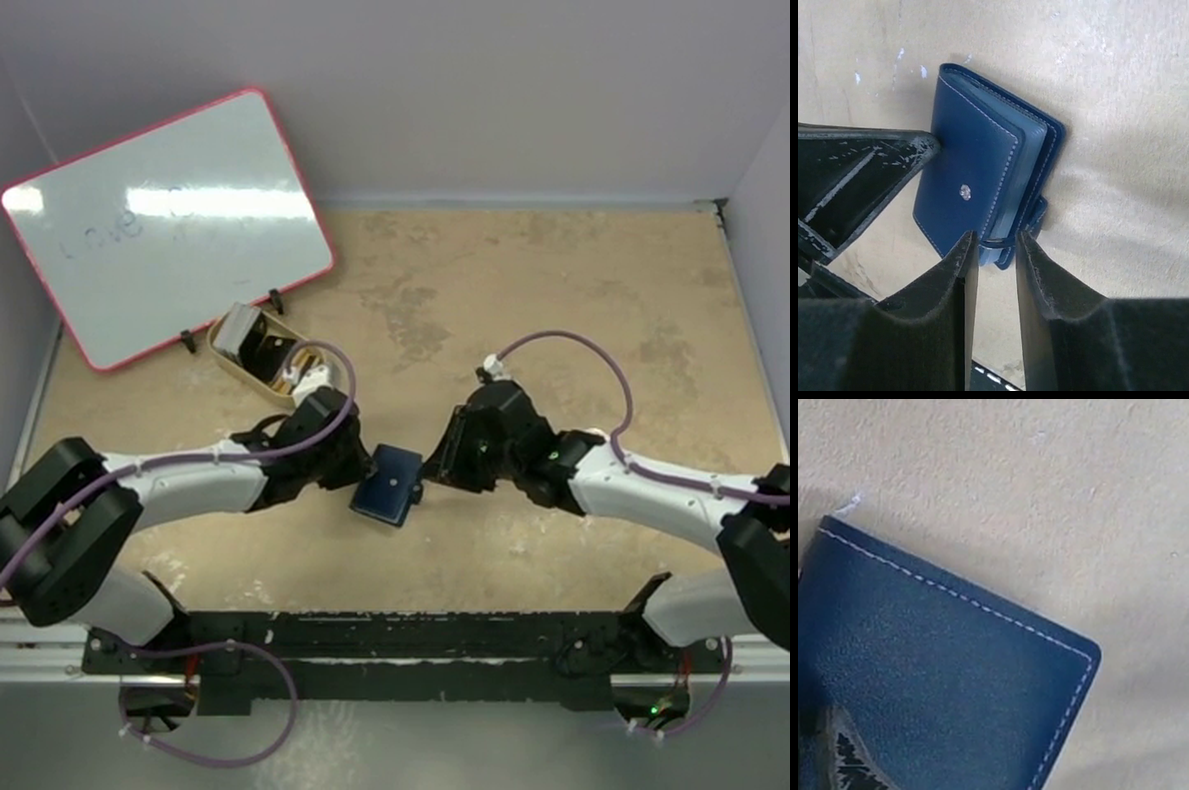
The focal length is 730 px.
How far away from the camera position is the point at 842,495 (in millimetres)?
155

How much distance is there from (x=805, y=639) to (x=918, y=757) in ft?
0.128

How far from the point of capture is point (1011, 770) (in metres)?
0.175

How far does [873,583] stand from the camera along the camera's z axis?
0.148 m

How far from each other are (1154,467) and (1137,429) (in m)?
0.014

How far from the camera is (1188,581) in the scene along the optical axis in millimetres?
246

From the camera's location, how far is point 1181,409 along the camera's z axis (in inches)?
8.67

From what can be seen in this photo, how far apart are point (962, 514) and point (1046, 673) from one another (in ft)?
0.140

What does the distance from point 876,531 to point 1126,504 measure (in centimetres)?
8.3

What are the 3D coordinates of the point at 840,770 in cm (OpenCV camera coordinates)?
(-2.2, 2.5, 10.2)

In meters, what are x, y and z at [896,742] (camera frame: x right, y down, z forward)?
(-0.022, 0.033, 0.159)

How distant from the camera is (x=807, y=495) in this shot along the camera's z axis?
0.488ft

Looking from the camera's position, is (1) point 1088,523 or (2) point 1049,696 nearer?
(2) point 1049,696

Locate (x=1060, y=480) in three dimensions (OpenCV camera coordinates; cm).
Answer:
(1.6, -3.0, 19.6)

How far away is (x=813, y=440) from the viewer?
147 millimetres

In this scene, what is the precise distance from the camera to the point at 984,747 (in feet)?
0.560

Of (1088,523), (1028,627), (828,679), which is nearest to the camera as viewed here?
(828,679)

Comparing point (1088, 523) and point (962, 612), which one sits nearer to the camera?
point (962, 612)

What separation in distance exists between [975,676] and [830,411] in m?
0.066

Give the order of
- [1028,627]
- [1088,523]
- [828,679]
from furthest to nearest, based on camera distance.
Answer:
[1088,523] → [1028,627] → [828,679]

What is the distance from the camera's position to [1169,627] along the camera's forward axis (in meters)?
0.246

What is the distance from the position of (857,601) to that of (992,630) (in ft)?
0.109
